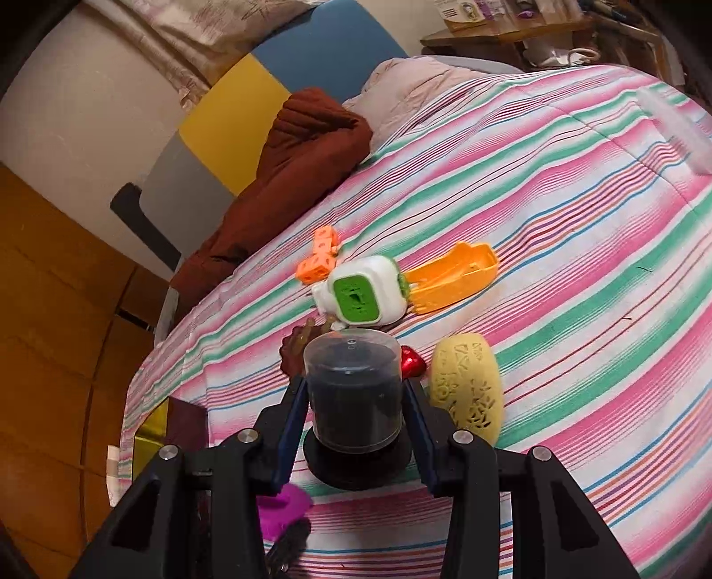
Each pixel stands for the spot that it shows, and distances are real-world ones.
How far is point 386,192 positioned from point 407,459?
0.270 metres

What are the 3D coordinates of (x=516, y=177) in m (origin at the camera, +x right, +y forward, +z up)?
(0.147, 0.194, 0.121)

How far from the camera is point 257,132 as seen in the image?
686 millimetres

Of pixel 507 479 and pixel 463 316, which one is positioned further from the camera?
pixel 463 316

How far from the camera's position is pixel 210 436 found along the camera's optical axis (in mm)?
285

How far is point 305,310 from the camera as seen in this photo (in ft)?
0.905

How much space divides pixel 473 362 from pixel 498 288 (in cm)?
6.3

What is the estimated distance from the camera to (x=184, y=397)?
14.37 inches

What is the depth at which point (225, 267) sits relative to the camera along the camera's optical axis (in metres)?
0.460

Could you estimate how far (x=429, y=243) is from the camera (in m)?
0.223

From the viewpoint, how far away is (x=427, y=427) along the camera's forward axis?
84 mm

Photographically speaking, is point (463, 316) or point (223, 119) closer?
point (463, 316)

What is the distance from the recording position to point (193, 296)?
490 mm

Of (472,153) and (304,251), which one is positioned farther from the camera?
(304,251)

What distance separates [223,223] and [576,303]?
0.538 meters

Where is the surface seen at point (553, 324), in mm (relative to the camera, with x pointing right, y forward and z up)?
(123, 136, -8)

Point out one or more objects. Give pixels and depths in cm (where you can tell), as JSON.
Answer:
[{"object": "orange tray", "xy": [454, 279], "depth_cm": 17.1}, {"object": "clear-lidded black disc case", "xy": [354, 392]}]

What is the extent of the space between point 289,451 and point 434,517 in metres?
0.110
